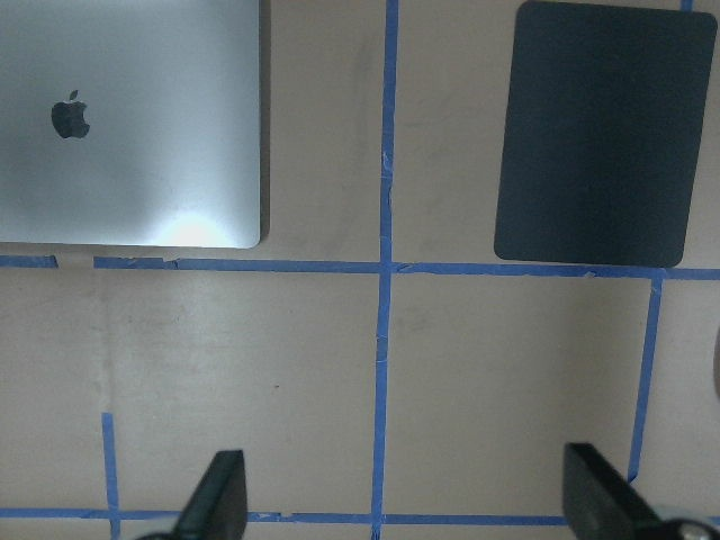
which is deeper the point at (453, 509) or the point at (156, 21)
The point at (453, 509) is the more distant one.
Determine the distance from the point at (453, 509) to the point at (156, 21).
Just about 49.3 centimetres.
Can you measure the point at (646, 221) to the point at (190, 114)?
My estimate is 39.0 centimetres.
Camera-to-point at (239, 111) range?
41.9 centimetres or so.
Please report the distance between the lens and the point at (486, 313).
45.5 centimetres, roughly.
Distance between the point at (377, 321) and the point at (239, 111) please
It's about 20.9 centimetres.
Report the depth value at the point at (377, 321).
Its depth is about 45.5 centimetres.
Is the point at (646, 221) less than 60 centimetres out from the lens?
Yes
